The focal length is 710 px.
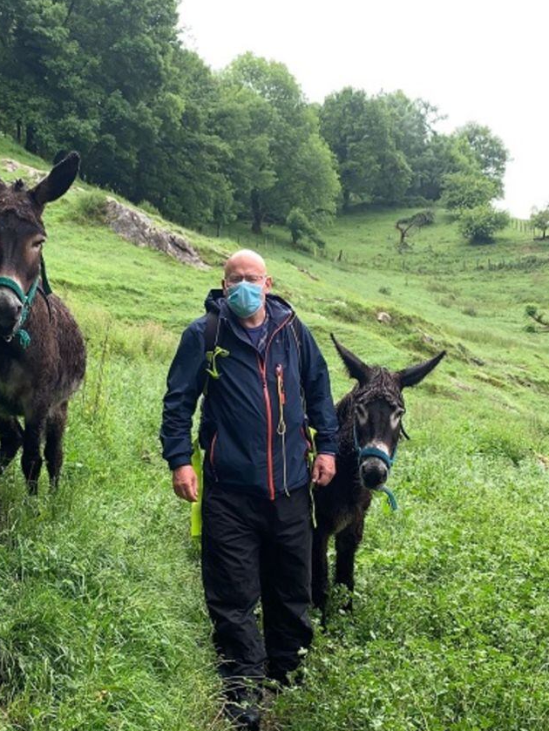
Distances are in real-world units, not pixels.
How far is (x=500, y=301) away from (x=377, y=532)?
46.2 m

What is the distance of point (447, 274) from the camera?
61.6 meters

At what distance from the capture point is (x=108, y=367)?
12025 millimetres

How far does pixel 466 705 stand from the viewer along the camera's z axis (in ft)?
12.8

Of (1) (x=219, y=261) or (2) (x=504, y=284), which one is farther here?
(2) (x=504, y=284)

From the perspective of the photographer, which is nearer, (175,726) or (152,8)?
(175,726)

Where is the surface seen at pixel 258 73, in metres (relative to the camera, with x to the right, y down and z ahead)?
(-1.49, -26.16, 64.00)

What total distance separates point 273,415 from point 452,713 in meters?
1.93

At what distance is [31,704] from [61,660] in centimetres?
40

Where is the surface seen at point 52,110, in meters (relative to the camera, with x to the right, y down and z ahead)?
(-13.81, -15.87, 43.93)

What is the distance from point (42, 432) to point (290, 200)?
57147mm

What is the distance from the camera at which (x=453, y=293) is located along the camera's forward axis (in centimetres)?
5290

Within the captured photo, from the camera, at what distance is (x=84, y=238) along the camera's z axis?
26.1 m

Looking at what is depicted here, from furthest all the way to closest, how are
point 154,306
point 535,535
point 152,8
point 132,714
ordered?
point 152,8 > point 154,306 > point 535,535 > point 132,714

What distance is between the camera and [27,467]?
215 inches

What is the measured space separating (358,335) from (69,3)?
120 ft

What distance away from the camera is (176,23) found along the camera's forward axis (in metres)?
49.9

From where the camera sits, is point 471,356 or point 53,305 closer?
point 53,305

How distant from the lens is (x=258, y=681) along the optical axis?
168 inches

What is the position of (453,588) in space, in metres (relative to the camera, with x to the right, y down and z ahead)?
(1.42, 1.78, 5.65)

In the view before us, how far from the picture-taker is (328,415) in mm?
4883

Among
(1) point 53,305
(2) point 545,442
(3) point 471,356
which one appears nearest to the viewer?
(1) point 53,305

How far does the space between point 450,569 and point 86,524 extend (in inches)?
129
